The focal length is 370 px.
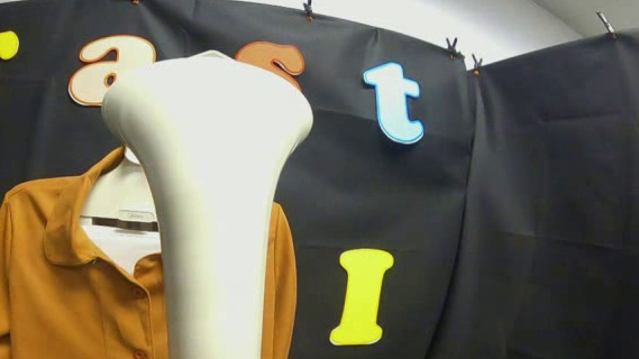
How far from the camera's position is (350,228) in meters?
0.965

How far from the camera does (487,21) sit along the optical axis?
1.379 m

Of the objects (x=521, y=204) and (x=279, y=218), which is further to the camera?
(x=521, y=204)

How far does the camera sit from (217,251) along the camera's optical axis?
0.104m

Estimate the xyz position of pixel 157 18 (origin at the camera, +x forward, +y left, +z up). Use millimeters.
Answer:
(863, 407, 532)

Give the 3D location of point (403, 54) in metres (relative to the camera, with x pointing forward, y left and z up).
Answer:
(1.100, -0.289, 0.454)

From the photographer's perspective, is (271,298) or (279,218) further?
(279,218)

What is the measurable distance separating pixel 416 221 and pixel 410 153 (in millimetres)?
221

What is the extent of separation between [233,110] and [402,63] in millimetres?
1089

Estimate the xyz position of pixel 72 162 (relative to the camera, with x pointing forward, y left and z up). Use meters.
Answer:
(0.713, 0.561, 0.061)

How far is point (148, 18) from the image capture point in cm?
84.5

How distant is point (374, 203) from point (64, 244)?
0.786m

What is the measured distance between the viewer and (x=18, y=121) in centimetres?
66.1

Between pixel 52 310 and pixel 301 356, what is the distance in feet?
2.338

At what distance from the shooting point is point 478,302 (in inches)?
39.95

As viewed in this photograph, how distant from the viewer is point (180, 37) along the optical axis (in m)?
0.879

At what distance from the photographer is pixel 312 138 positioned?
0.939 meters

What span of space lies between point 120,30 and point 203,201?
3.185 ft

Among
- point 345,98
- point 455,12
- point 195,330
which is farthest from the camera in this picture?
point 455,12

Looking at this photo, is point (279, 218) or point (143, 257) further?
point (279, 218)

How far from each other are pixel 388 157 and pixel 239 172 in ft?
3.048

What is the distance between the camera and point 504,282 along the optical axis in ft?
3.196

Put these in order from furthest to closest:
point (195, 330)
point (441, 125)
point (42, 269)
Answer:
point (441, 125) → point (42, 269) → point (195, 330)
